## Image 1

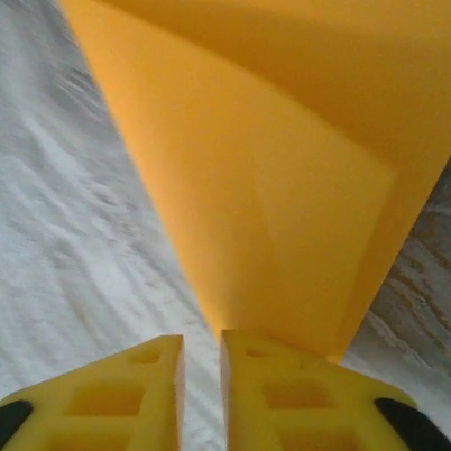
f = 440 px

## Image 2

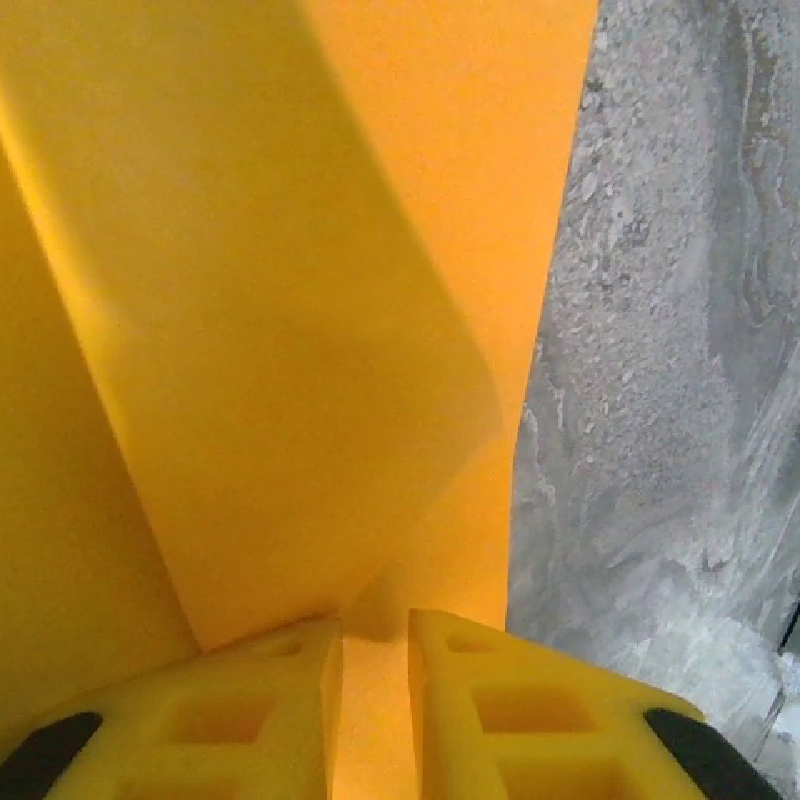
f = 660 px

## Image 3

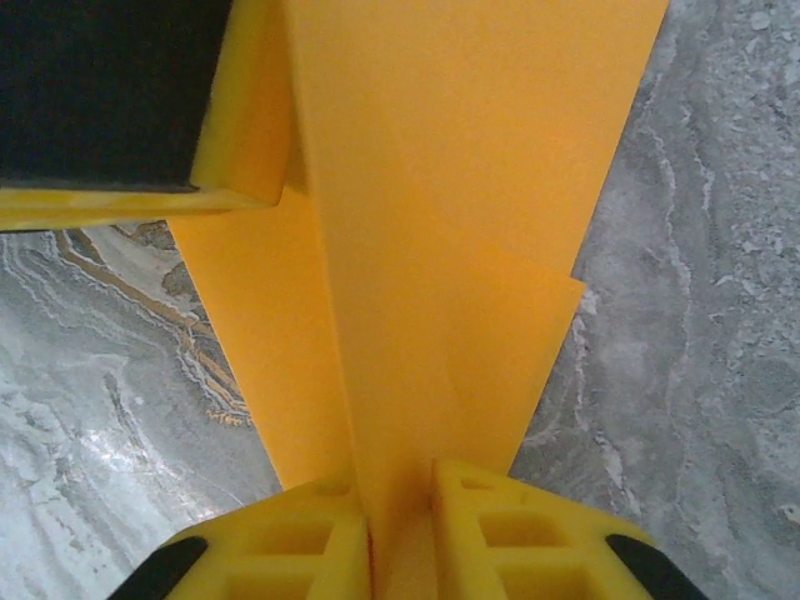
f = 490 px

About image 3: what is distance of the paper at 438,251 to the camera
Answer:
9.7 cm
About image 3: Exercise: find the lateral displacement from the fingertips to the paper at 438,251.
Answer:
right: 0.6 cm
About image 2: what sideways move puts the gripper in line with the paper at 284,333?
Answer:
left: 0.9 cm
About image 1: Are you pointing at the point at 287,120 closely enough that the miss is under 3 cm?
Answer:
no
